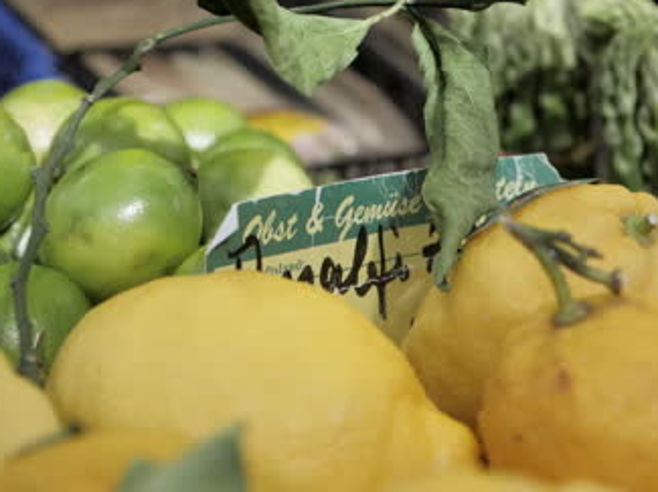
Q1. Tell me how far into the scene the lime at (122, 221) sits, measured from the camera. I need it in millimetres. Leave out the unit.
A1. 550

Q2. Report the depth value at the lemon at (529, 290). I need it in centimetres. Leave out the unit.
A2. 44.8

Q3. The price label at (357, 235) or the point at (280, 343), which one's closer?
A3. point at (280, 343)

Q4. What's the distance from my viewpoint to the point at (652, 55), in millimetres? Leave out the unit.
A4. 864

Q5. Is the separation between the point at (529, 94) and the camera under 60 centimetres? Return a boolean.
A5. false

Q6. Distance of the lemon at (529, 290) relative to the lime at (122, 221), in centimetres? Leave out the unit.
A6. 16.4

